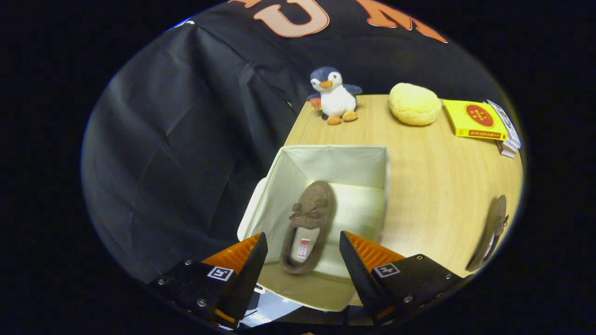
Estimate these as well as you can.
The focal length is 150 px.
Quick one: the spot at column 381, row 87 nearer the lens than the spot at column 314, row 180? no
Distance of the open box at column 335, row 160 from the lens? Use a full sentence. The depth of the open box at column 335, row 160 is 26.6 centimeters.
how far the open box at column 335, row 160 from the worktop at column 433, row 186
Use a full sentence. The direct distance between the open box at column 335, row 160 and the worktop at column 433, row 186 works out to 26.7 centimeters.
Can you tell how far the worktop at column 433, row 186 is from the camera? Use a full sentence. The distance from the camera to the worktop at column 433, row 186 comes out to 27.2 centimeters.
